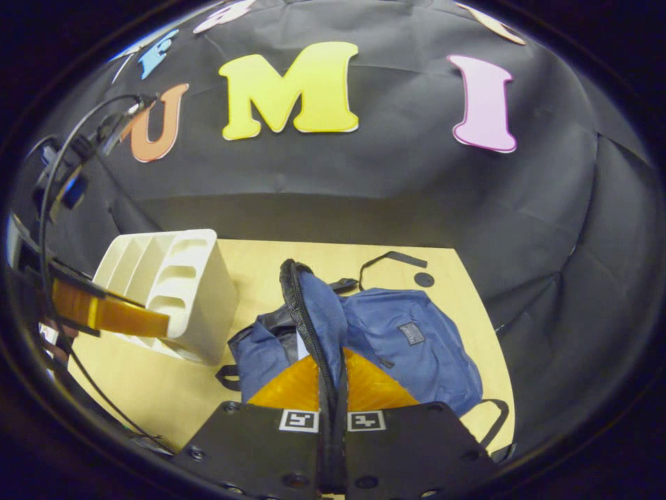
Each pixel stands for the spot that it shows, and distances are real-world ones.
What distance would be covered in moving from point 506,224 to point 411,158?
355 millimetres

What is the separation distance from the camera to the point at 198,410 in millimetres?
271

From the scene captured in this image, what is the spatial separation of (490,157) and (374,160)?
0.31 m

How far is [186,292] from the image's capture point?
336 mm

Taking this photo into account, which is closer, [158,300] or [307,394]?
[307,394]

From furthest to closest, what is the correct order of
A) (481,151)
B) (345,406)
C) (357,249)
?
(357,249) → (481,151) → (345,406)

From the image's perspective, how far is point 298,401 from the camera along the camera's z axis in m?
0.08

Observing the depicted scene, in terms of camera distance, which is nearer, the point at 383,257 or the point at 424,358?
the point at 424,358

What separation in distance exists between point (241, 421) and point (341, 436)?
3.6 centimetres

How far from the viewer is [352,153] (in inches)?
20.32

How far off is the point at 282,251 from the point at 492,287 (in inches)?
28.91

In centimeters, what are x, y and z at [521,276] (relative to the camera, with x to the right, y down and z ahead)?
(65.3, 8.0, 59.0)

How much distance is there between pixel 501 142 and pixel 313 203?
54.7 cm

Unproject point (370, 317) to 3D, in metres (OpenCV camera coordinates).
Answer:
(0.074, 0.147, 0.428)

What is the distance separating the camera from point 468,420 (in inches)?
9.57

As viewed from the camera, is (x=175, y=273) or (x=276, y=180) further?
(x=276, y=180)

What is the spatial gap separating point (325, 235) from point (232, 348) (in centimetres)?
44.9

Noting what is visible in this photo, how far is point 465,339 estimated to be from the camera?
40.4 centimetres

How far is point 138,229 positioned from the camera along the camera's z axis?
0.72m

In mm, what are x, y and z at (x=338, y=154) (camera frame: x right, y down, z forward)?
(15, -269, 523)

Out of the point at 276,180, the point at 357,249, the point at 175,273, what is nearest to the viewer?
the point at 175,273

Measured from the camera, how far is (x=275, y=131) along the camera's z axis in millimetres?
505

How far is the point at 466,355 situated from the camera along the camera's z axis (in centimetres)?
33.9
